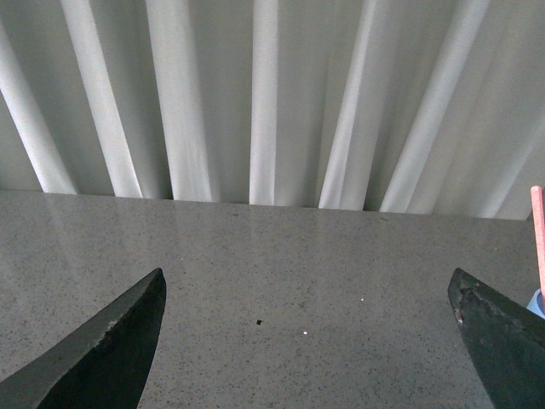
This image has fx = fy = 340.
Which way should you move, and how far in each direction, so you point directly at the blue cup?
258mm to the right and 181mm down.
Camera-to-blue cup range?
It's 339mm away.
